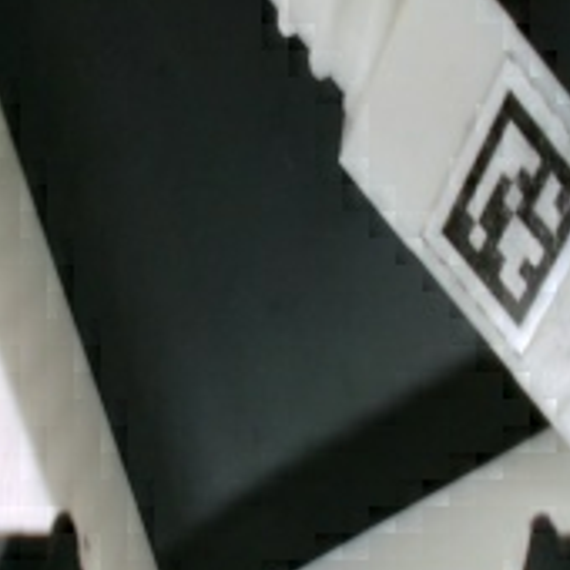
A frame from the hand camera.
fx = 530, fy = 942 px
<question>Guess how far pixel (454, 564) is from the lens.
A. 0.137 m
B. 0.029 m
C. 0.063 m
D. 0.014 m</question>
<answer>A</answer>
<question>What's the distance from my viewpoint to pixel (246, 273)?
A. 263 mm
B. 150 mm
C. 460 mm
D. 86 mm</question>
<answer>B</answer>
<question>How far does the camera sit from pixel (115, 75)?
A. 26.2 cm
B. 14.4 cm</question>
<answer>B</answer>
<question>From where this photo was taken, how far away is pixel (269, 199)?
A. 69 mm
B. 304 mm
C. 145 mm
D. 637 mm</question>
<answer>C</answer>
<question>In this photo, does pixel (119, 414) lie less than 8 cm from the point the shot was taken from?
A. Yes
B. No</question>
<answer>B</answer>
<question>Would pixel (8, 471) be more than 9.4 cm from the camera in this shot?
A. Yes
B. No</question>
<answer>A</answer>
